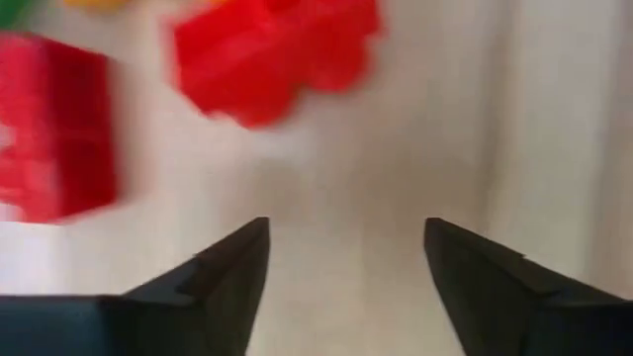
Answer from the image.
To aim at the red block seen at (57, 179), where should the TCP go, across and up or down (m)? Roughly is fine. Left by 0.10 m / up by 0.02 m.
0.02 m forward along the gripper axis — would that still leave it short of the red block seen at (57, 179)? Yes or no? No.
